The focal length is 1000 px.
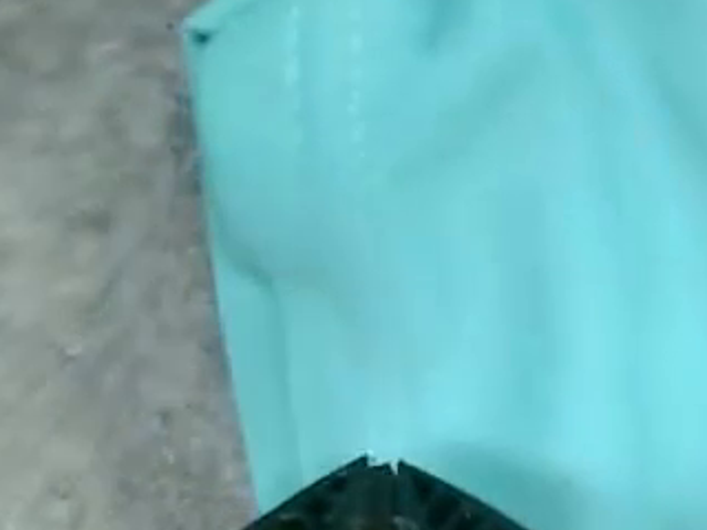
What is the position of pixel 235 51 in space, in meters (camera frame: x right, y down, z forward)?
(-0.013, -0.024, 0.120)

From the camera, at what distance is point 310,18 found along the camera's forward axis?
0.389 feet

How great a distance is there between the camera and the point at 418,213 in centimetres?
12.3

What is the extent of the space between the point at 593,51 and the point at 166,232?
0.186 ft

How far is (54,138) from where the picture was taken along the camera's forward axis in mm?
127

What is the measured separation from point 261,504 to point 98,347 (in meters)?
0.031

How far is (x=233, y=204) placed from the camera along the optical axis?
0.126 m

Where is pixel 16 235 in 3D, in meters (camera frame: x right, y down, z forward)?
(-0.042, -0.003, 0.132)

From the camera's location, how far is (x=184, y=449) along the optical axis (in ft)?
0.464

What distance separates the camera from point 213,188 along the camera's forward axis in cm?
12.6

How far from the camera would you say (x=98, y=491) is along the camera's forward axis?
14.5cm

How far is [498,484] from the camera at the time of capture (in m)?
0.130

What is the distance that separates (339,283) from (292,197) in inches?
0.47

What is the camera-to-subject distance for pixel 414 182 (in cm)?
12.2

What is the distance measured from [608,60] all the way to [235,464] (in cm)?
7.4

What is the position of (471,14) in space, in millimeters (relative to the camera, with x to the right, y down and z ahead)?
(13, -28, 113)

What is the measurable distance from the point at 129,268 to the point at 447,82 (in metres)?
0.047

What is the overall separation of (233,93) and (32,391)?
5.1 centimetres
